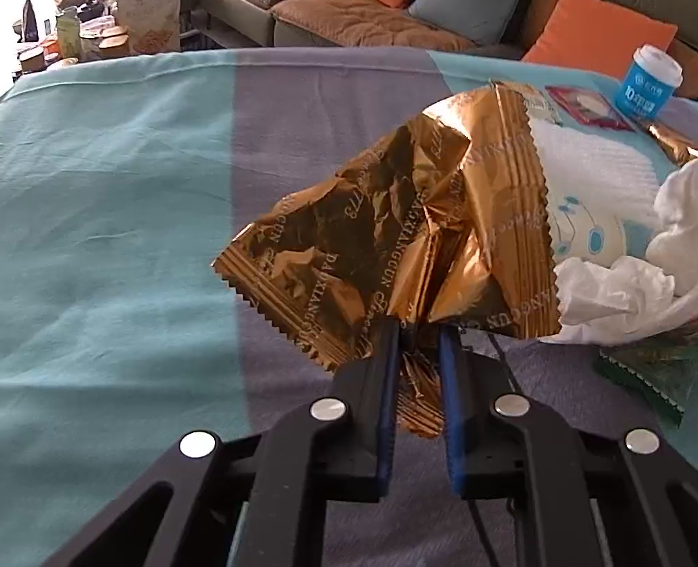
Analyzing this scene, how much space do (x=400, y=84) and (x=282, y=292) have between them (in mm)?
243

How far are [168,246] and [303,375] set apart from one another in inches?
3.41

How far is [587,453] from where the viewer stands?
6.5 cm

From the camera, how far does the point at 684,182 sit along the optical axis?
0.394 feet

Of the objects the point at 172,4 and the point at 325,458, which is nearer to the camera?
the point at 325,458

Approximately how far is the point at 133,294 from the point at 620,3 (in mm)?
1612

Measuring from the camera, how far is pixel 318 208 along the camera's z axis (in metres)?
0.111

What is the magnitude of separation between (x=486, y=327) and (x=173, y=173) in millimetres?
181

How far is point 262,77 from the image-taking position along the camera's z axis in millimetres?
273

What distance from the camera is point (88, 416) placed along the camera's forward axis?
0.126 m

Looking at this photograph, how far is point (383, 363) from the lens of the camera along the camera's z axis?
0.317ft

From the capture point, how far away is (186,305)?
165 mm

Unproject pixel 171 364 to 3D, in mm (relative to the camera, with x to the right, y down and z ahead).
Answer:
(-66, 32, 146)

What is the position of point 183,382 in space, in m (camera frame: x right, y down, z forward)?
(-0.060, 0.037, 0.143)

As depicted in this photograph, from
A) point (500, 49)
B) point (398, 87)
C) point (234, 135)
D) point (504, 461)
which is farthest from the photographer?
point (500, 49)

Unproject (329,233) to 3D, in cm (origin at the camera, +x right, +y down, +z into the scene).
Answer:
(-0.5, -1.3, 11.1)

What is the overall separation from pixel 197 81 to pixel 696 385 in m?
0.359

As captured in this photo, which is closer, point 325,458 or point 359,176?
point 325,458

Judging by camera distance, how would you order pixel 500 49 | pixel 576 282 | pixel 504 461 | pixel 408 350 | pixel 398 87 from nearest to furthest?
pixel 504 461, pixel 408 350, pixel 576 282, pixel 398 87, pixel 500 49

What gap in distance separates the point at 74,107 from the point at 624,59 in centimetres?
135.9

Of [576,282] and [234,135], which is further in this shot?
[234,135]

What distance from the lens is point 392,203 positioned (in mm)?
110

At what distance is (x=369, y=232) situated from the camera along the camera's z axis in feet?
0.363
